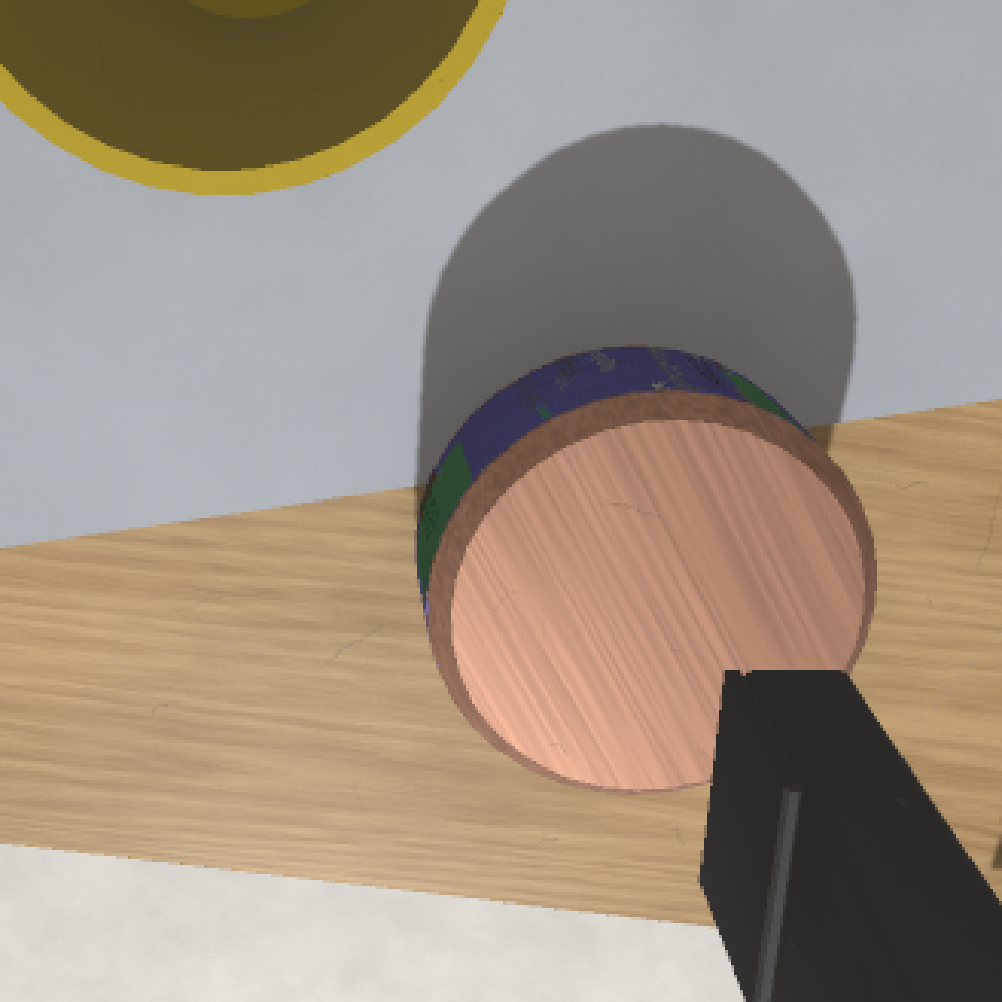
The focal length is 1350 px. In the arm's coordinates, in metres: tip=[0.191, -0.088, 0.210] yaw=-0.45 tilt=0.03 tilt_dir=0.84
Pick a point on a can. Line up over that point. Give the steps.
Can: at (635, 561)
Spot straight below the gripper: (249, 260)
Offset right in the image ≈ 0.072 m
Offset up in the image ≈ -0.047 m
Image right, in the arm's axes = (cos(yaw), sin(yaw)) = (cos(-0.45), sin(-0.45)) = (0.900, -0.435)
Image up, in the arm's axes = (-sin(yaw), cos(yaw)) = (0.435, 0.900)
Move = offset right × image right + offset up × image up = 0.072 × (0.900, -0.435) + (-0.047) × (0.435, 0.900) = (0.044, -0.074) m
Goal = tip + move = (0.191, -0.088) + (0.044, -0.074) = (0.235, -0.162) m
Distance to move = √(0.044² + (-0.074)²) = 0.086 m
Lined up before the move (within 0.02 m)? 0.086 ≥ 0.02, so no
